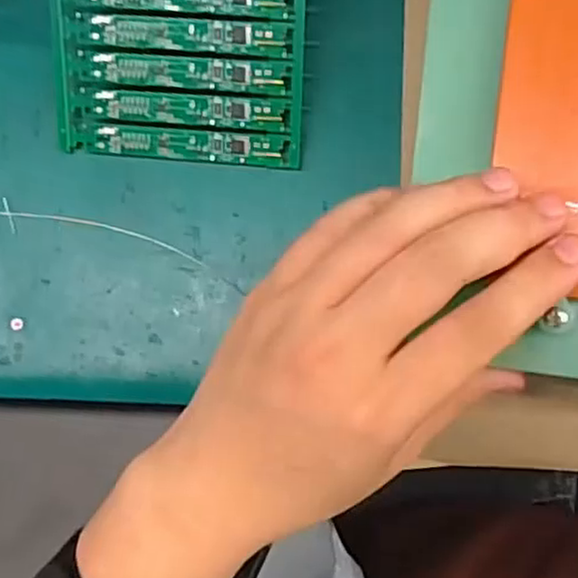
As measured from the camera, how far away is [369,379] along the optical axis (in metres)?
0.220

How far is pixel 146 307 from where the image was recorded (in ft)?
1.170

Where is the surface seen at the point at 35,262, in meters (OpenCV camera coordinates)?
(-0.127, -0.012, 0.365)

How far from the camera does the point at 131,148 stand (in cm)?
35.8

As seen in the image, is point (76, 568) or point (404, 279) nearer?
point (404, 279)

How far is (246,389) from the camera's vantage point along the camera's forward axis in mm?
244

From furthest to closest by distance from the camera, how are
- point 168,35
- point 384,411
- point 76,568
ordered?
point 168,35 > point 76,568 > point 384,411

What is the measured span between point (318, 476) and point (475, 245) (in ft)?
0.308

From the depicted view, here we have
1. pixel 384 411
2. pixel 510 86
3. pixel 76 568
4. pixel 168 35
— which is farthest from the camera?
pixel 168 35

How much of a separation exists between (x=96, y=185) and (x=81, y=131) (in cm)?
2.7

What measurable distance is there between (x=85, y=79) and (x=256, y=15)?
8.9 centimetres

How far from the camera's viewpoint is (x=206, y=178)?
35.5cm

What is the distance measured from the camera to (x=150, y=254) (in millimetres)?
356

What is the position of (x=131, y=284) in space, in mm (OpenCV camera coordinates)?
(-78, -1, 358)

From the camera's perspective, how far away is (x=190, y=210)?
0.357 m

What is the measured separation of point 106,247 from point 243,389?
14.7 centimetres

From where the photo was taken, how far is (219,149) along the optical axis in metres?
0.351

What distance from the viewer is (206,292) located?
354 millimetres

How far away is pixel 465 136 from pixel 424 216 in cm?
4.8

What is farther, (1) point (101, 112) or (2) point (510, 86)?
(1) point (101, 112)

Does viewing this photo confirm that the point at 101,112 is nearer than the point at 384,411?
No

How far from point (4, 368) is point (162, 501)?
0.145m

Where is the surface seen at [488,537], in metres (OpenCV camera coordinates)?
(0.110, 0.137, 0.367)
